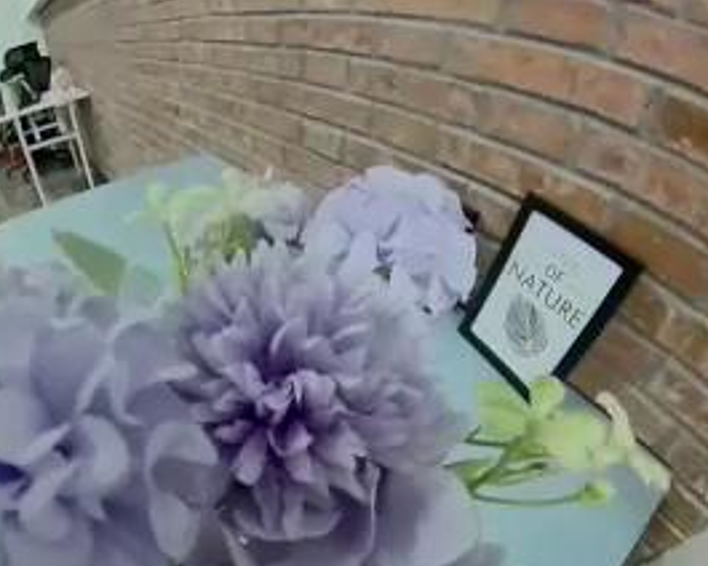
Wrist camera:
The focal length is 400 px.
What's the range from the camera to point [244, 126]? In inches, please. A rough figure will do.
36 inches.
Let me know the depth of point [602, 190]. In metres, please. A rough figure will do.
0.40 metres.
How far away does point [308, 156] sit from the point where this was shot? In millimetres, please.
770 millimetres.
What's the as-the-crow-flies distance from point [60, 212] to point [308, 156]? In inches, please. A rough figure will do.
23 inches.
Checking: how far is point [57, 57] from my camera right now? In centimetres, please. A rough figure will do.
281 centimetres.
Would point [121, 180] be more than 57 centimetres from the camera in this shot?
Yes.
